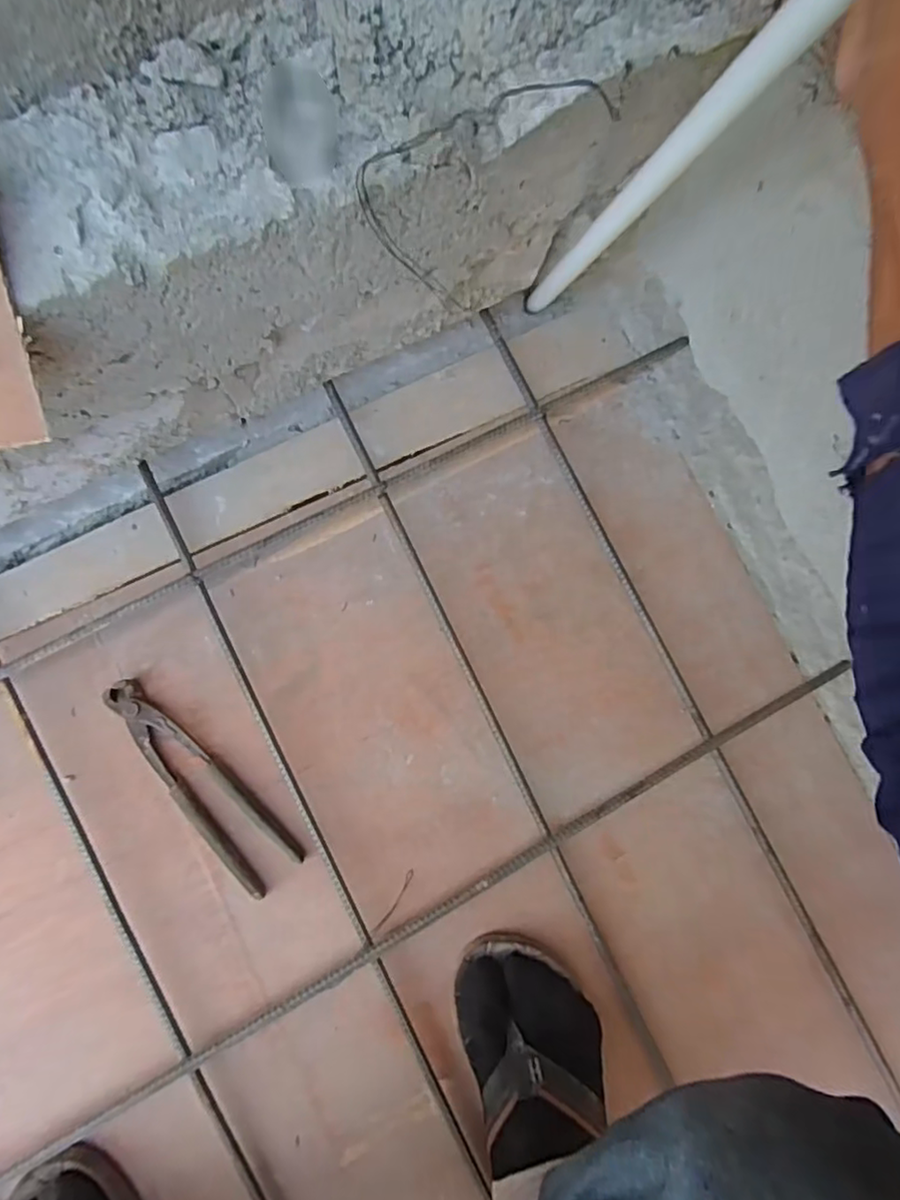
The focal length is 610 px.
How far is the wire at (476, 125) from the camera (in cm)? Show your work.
Edge pixels: (587, 78), (404, 269)
Physical size across the view ≈ 18.7 cm
Size in pixels = √((587 - 404)² + (269 - 78)²) = 265 px
Depth = focal length × physical size / size in pixels = 610 × 18.7 / 265 = 43.0 cm
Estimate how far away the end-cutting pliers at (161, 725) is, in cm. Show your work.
Edge pixels: (102, 697), (265, 887)
Physical size across the view ≈ 21.6 cm
Size in pixels = √((265 - 102)² + (887 - 697)²) = 250 px
Depth = focal length × physical size / size in pixels = 610 × 21.6 / 250 = 52.7 cm
